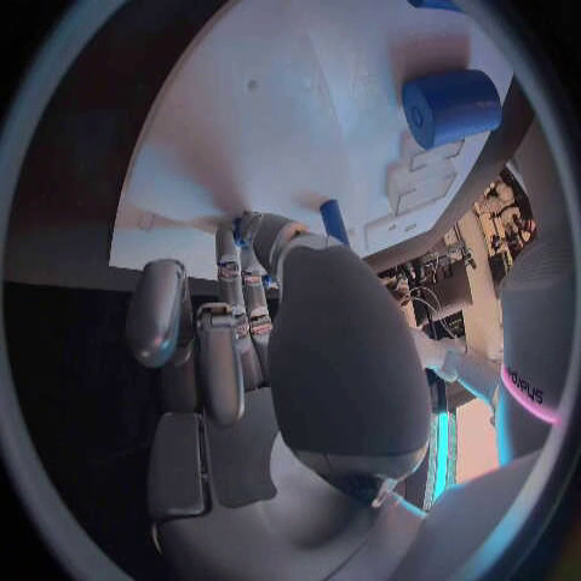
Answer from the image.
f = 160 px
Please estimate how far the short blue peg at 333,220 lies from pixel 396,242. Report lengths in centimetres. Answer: approximately 25.9 centimetres
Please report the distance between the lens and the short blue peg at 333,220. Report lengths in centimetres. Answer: approximately 11.8 centimetres
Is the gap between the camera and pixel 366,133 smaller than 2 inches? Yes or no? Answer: no
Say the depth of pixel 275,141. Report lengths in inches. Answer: approximately 2.8 inches
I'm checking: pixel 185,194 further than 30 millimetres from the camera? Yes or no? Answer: yes
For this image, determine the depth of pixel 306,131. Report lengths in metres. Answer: approximately 0.070 metres
